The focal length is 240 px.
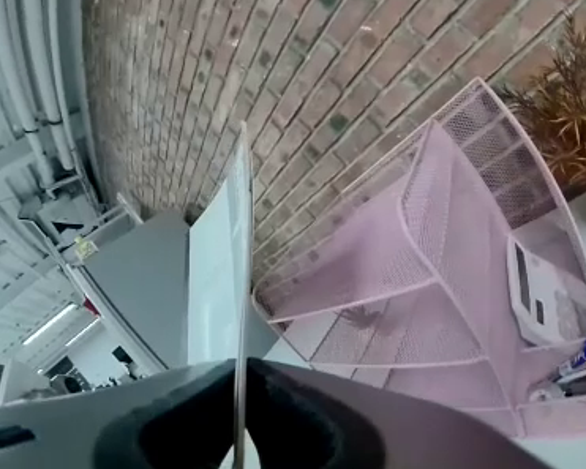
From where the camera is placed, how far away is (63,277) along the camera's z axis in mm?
2332

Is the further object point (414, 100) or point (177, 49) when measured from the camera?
point (177, 49)

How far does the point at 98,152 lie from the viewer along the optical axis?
1.373 meters

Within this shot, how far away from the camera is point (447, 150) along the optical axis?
0.897 feet

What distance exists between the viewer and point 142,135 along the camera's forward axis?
0.925 m

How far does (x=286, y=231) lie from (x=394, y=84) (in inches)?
20.38

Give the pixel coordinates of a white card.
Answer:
(539, 288)

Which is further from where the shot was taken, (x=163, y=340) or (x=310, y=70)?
(x=163, y=340)

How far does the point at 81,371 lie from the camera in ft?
9.699

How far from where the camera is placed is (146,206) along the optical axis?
1.367 m

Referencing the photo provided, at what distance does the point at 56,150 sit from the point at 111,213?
0.696 meters

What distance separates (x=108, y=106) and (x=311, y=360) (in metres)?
1.472

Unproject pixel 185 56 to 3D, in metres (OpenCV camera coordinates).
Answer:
(-0.300, -0.549, 0.579)

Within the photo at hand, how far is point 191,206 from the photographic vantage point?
1.034 m

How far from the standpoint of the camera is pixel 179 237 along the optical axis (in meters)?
0.968

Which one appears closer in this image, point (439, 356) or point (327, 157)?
point (439, 356)

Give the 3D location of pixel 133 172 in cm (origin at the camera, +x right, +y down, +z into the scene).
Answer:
(-94.1, -38.6, 120.7)

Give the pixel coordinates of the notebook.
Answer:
(223,262)

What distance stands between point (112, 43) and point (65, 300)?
3.808m
